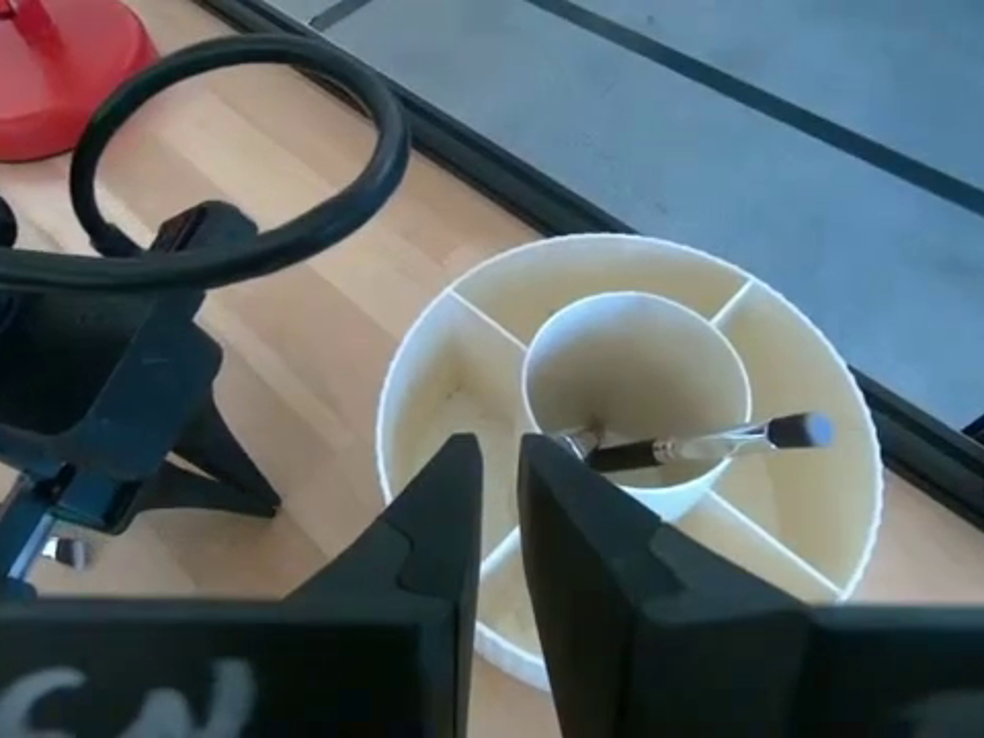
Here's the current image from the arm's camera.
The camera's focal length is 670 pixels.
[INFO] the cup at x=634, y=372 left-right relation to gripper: Right.
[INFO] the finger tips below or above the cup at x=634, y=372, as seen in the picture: Below.
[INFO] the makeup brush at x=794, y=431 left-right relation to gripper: Right.
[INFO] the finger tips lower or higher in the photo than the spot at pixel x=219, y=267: Lower.
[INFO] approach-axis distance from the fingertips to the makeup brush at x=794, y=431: 3cm.
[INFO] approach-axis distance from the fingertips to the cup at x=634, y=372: 9cm.
